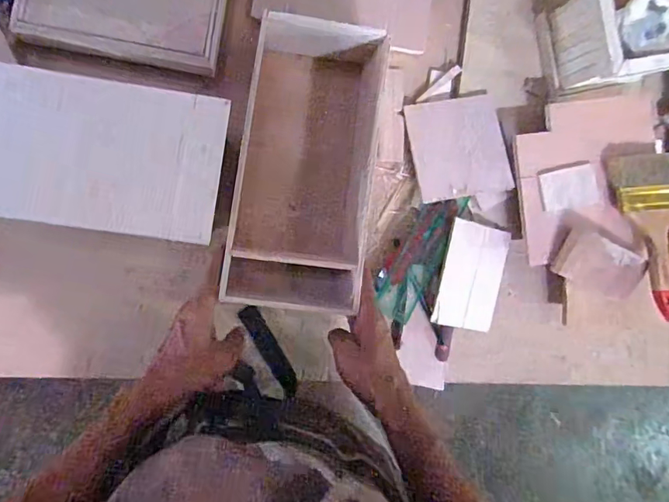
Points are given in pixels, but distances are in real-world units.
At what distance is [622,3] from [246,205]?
46.4 cm

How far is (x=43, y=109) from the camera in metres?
0.386

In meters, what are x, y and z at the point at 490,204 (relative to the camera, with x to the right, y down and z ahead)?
(0.190, -0.060, 0.606)

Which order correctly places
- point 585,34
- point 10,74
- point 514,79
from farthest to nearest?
point 514,79 > point 585,34 > point 10,74

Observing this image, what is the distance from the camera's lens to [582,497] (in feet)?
5.195

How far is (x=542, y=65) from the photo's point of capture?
0.608 metres

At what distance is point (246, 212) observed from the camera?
0.549 meters

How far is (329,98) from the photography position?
0.572 m

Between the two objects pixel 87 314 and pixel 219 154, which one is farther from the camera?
pixel 87 314

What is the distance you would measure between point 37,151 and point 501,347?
1.864 ft

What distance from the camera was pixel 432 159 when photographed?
1.900 ft

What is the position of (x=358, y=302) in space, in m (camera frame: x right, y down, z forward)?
(0.023, 0.050, 0.492)

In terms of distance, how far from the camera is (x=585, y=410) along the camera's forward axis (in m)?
1.584

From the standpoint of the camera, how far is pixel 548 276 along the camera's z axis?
63.8 centimetres

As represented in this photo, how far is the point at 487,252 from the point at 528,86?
0.711 feet

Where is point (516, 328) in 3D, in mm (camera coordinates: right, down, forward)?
(226, 95, 633)

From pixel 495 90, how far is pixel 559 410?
1274 millimetres

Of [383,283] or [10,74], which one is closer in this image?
[10,74]

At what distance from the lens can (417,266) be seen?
0.586 metres

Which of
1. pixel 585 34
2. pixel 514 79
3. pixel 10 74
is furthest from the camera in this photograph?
pixel 514 79

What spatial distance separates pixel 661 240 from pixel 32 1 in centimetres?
75.9

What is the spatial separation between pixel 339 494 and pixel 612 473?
160.8 cm
